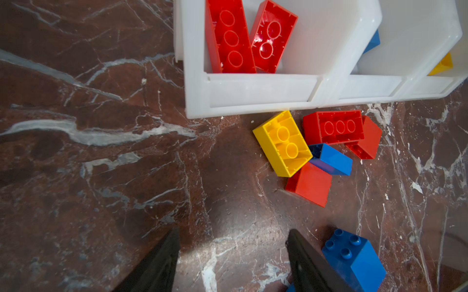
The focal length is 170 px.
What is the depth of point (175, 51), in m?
0.136
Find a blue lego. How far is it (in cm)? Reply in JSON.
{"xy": [329, 159], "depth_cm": 14.8}
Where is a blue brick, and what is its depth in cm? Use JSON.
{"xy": [374, 45], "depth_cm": 18.7}
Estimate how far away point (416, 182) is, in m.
0.244
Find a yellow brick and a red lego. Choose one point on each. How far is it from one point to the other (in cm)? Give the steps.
Yellow brick: pixel (278, 136), depth ≈ 14.9 cm
Red lego: pixel (275, 21), depth ≈ 14.4 cm
Difference in the image plane ≈ 9.4 cm
Depth difference = 14.9 − 14.4 = 0.5 cm
Total distance = √(difference in the image plane² + depth difference²) = √(9.4² + 0.5²) = 9.4 cm
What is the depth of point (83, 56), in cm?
11.9
